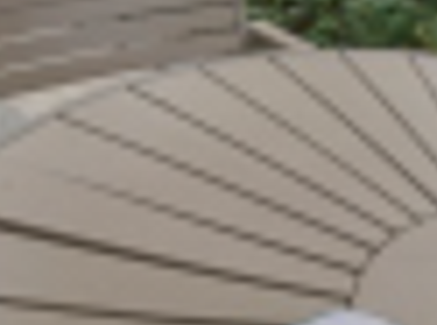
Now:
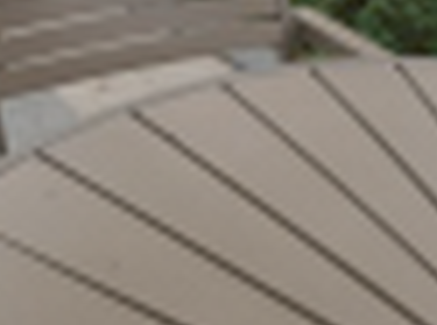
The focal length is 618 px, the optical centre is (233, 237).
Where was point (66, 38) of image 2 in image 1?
[49, 47]
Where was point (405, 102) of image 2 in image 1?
[345, 78]
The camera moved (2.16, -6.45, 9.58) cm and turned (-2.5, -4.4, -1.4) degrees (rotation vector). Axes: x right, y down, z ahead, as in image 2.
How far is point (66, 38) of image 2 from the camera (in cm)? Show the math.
In image 1: (49, 47)
Lens distortion: too large to triangulate
Depth ≈ 79.0 cm
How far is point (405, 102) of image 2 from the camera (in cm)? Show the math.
In image 1: (345, 78)
Lens distortion: too large to triangulate
Depth ≈ 40.8 cm
